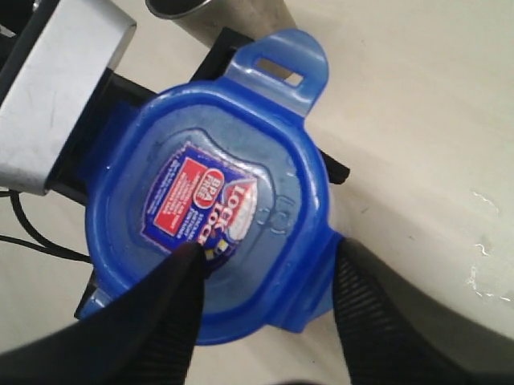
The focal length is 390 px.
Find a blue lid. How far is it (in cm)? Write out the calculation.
Pixel: (217, 166)
Edges: (204, 82), (214, 342)
Size in the image = √((214 − 204)² + (342 − 82)²) = 260 px
Physical size ≈ 8.5 cm
Depth = focal length × physical size ÷ size in the image = 390 × 8.5 ÷ 260 = 12.8 cm
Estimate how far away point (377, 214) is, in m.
0.279
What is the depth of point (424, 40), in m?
0.297
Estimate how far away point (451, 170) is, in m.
0.263
